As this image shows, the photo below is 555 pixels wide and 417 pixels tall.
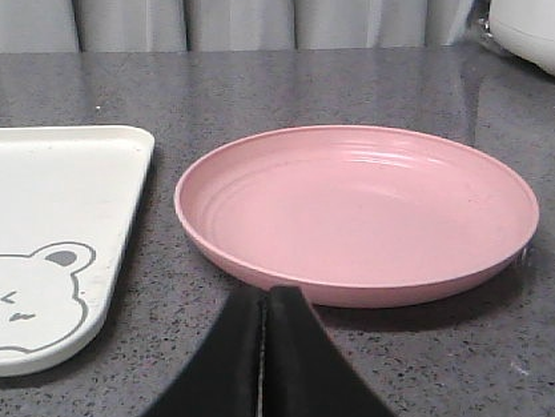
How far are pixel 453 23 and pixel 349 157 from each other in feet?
1.33

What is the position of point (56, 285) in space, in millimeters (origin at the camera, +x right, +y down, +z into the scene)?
(-110, 38, 331)

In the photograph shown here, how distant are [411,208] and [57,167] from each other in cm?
24.2

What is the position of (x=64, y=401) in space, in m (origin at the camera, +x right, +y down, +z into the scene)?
(-0.085, 0.077, 0.268)

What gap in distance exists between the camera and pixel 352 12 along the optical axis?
30.39 inches

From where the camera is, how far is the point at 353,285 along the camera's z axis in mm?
288

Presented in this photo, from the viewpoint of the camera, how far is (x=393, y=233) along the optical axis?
0.37m

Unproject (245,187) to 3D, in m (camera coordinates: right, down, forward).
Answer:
(-0.020, -0.013, 0.418)

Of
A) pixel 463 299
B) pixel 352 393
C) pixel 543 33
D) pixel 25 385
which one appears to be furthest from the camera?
pixel 543 33

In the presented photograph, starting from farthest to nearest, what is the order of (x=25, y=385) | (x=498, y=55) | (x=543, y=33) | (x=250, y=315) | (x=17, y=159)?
(x=498, y=55) > (x=543, y=33) > (x=17, y=159) > (x=25, y=385) > (x=250, y=315)

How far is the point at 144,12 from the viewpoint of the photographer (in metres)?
0.76

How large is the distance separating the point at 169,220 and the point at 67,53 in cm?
45.2

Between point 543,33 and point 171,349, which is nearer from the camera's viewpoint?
point 171,349

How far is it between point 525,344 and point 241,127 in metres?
0.31

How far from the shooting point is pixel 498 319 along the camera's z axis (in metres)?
0.31

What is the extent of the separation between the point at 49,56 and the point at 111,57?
73 mm

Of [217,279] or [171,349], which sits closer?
[171,349]

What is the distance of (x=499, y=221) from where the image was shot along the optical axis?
366mm

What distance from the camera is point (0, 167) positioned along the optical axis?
459 millimetres

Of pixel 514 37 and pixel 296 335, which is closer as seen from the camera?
pixel 296 335

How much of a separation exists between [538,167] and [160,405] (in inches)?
17.20

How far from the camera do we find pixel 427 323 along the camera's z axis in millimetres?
311

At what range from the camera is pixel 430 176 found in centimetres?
42.6
